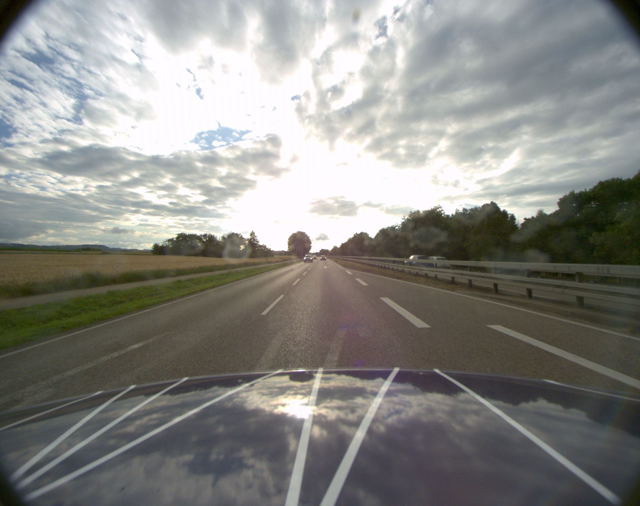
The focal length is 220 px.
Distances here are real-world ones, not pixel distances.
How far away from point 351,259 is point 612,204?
35.4m

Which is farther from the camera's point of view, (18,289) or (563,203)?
(563,203)

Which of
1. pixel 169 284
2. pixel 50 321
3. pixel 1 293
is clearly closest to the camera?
pixel 50 321

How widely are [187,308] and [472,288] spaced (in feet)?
36.4

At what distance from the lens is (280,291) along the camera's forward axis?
34.3 feet

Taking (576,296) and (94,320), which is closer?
(576,296)

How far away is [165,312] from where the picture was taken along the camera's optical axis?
7.05 meters

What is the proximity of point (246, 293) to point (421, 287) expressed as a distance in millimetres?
8095

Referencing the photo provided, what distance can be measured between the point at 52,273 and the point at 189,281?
7.97 m

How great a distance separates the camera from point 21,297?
1073 centimetres

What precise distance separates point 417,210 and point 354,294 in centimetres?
3756

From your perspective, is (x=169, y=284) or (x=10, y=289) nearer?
(x=10, y=289)

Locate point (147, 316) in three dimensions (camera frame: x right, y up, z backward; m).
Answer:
(-5.12, -1.79, -6.62)

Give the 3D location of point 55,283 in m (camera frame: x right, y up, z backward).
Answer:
(-14.93, -1.56, -12.61)

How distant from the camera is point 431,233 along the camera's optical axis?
36.3m

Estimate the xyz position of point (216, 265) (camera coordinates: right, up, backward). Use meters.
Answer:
(-15.32, -1.41, -32.97)

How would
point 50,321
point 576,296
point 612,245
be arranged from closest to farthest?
point 576,296
point 50,321
point 612,245

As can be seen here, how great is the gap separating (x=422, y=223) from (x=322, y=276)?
27.5m

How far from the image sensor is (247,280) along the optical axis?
15699 millimetres

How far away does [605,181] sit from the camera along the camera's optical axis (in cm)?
2773

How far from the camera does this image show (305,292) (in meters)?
9.97

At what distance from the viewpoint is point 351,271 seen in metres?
20.5

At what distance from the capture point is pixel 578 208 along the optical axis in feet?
97.1
